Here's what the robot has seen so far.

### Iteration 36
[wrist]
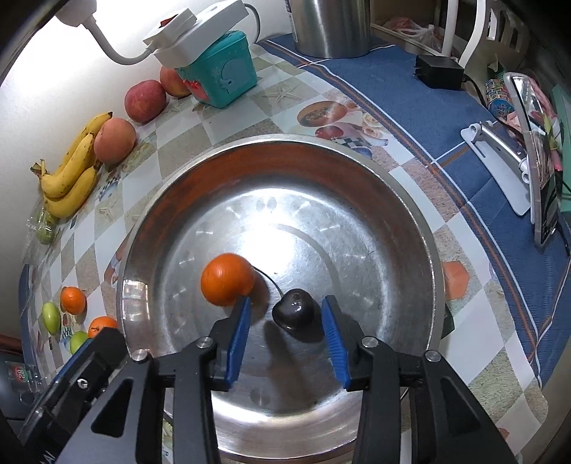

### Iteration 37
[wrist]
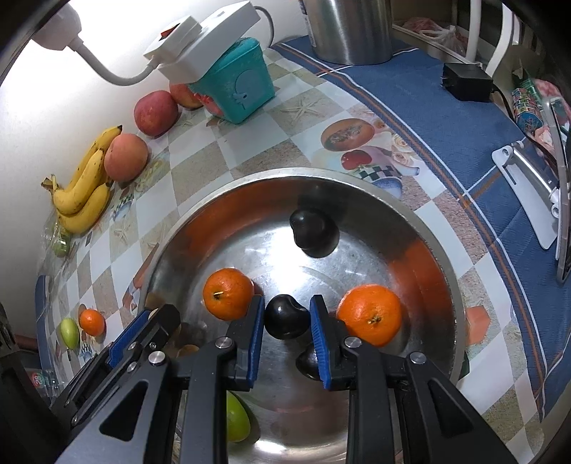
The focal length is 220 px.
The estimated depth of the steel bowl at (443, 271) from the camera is 10.0 cm.
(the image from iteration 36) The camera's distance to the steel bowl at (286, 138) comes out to 14.9 cm.
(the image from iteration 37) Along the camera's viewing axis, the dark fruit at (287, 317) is 11.4 cm out.
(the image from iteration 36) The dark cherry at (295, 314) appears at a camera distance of 12.4 cm.
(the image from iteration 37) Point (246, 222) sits 17.0 cm from the camera.
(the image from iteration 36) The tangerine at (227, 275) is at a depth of 12.7 cm.
